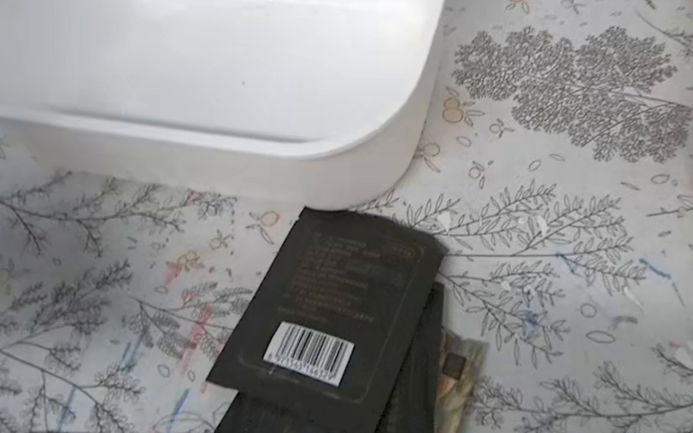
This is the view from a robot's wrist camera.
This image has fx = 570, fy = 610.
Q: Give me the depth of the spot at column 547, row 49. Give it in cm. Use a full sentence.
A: The spot at column 547, row 49 has a depth from the camera of 31.3 centimeters.
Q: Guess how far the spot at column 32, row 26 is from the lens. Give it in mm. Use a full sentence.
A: The range from the camera to the spot at column 32, row 26 is 347 millimeters.
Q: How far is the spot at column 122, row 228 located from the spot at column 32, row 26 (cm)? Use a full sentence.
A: The segment joining the spot at column 122, row 228 and the spot at column 32, row 26 has a length of 12.8 centimeters.
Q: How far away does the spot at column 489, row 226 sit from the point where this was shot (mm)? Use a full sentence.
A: From the viewpoint of this photo, the spot at column 489, row 226 is 269 millimeters away.
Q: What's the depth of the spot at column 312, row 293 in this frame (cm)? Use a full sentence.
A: Looking through the camera, the spot at column 312, row 293 is about 26.2 centimeters away.
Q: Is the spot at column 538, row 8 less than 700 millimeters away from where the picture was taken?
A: Yes
